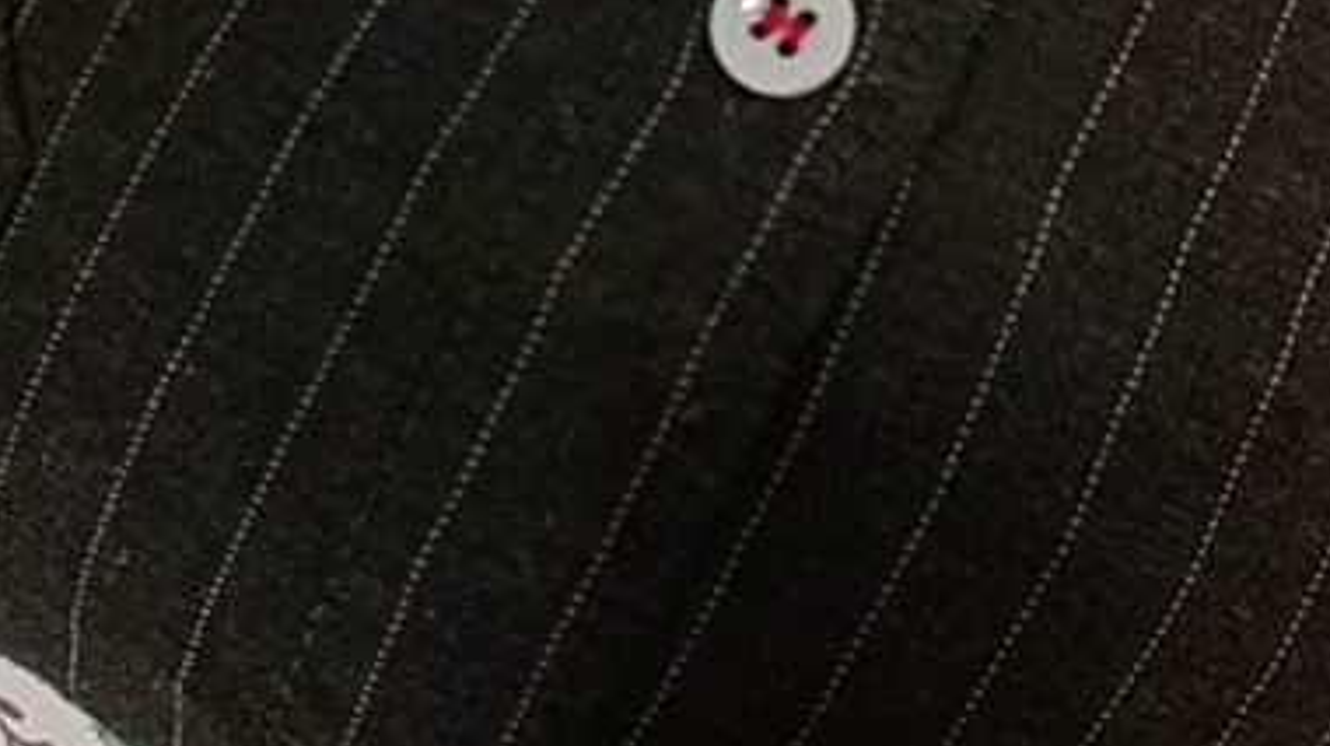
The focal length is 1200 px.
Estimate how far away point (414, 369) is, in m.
0.10
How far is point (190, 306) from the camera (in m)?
0.10
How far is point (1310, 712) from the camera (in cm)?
8.9
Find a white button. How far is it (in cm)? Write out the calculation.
Pixel: (785, 26)
Edges: (712, 26), (855, 26)
Apparent size = 855 − 712 = 143 px
Actual size ≈ 1.1 cm
Depth = focal length × actual size ÷ apparent size = 1200 × 1.1 ÷ 143 = 9.2 cm
